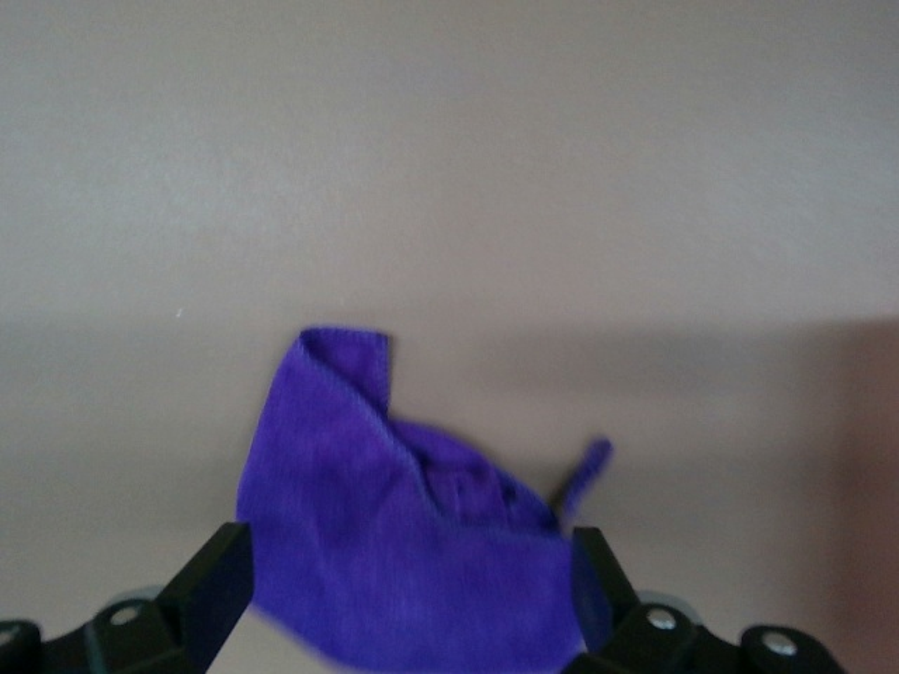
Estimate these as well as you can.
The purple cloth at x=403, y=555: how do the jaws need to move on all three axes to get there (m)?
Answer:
0.011 m to the left; 0.049 m down; 0.080 m forward
